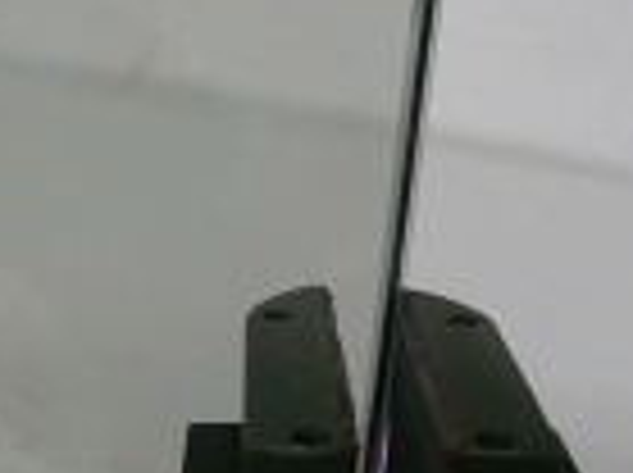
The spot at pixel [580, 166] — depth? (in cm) The depth is 22.3cm.
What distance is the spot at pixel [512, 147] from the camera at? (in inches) Maybe 9.0in.
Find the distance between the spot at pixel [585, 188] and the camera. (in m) Close to 0.218m.
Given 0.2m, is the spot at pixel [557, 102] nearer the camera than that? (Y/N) N
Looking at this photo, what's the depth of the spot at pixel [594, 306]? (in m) I'd say 0.198m.
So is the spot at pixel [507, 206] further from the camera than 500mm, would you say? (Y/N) N
